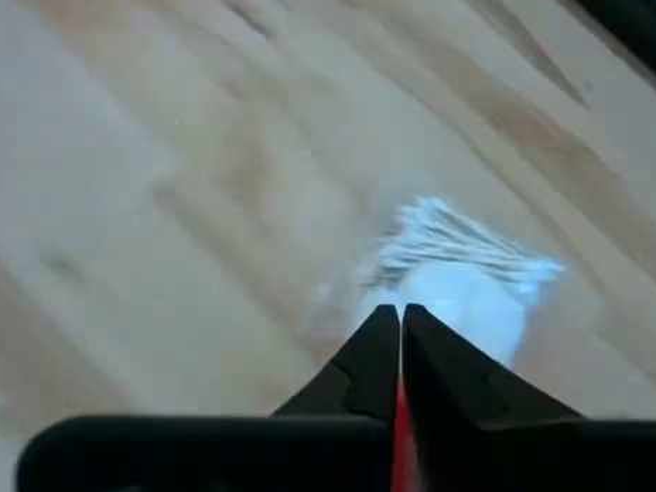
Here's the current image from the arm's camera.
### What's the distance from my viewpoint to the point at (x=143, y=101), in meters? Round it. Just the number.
0.24

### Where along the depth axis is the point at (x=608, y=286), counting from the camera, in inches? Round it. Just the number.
9

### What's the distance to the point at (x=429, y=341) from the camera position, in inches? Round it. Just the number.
3

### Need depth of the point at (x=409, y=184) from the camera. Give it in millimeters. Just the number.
237

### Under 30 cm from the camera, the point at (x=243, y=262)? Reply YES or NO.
YES.

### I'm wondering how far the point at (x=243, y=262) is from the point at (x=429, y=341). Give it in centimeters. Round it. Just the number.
16

